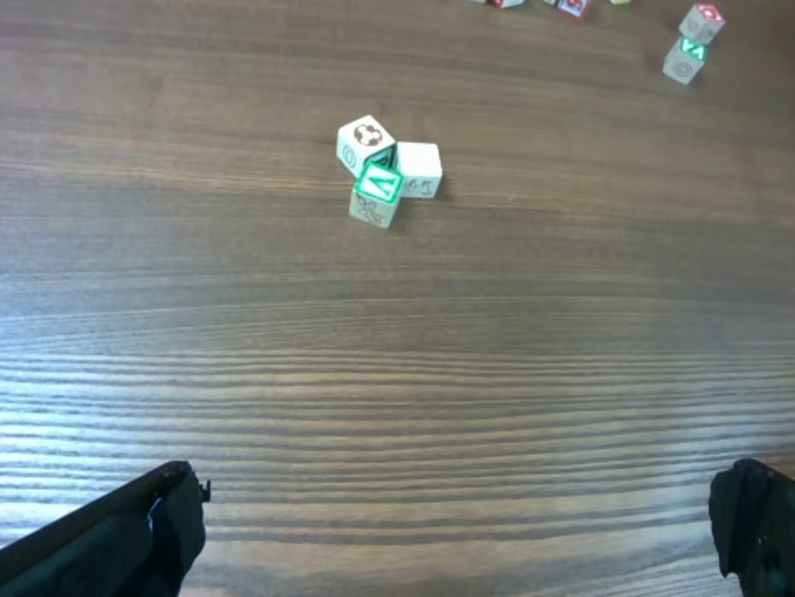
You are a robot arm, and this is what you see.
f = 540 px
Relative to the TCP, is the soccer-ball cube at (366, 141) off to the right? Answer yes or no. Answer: no
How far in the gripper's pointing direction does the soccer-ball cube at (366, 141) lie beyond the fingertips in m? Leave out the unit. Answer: 0.324
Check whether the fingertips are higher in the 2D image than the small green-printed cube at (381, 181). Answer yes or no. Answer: no
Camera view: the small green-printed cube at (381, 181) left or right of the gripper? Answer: left
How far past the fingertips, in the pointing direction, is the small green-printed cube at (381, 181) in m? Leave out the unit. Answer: 0.299
